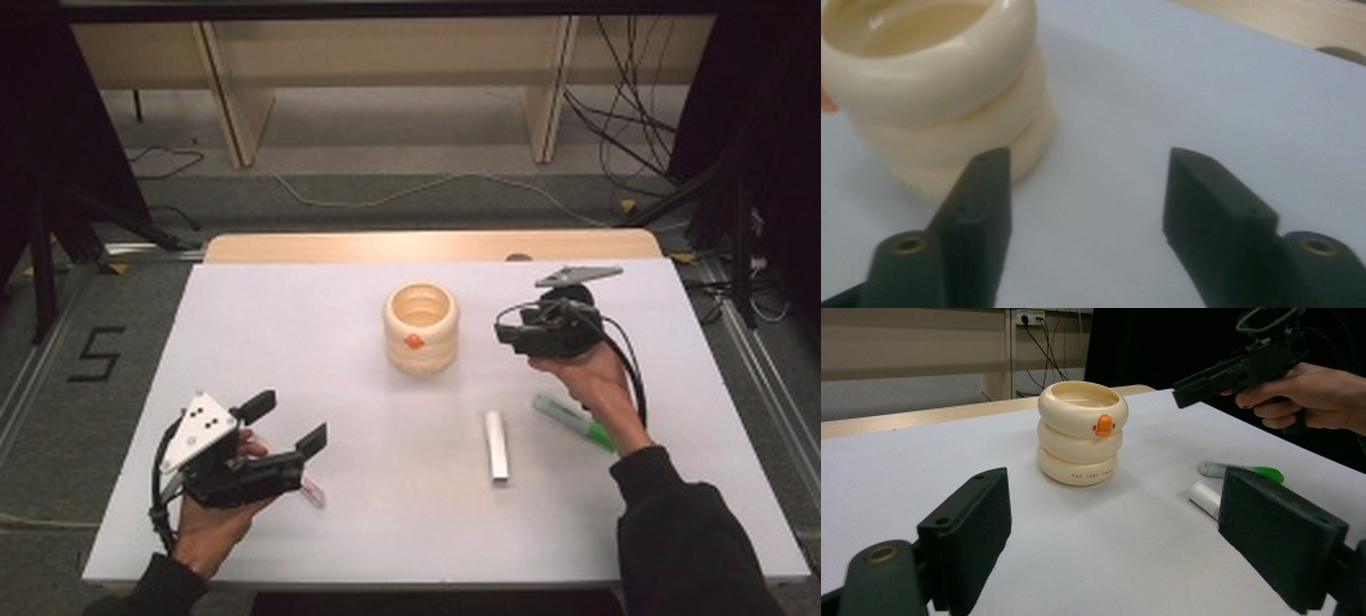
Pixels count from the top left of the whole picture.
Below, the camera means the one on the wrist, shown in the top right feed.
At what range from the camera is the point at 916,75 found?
14.0 cm

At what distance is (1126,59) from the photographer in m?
0.272

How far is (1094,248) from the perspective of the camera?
19.8cm

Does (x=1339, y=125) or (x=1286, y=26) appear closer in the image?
(x=1339, y=125)

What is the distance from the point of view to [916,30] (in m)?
0.186

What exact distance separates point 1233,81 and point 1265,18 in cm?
10.1

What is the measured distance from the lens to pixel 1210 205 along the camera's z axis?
0.083 meters

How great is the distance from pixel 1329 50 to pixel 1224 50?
8.9 cm

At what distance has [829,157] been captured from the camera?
0.226m

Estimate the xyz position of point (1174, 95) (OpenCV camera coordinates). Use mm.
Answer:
(51, -38, 255)

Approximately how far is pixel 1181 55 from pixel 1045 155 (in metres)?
0.121

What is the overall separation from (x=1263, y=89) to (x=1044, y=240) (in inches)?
6.62

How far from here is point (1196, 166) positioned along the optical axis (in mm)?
92

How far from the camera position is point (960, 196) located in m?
0.078

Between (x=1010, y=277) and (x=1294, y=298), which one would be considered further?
(x=1010, y=277)

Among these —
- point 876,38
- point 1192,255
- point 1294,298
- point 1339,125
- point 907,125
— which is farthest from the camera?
point 1339,125

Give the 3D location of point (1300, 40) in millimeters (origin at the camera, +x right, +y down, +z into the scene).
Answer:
(157, -87, 312)

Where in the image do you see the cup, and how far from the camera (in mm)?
[930, 63], 140 mm
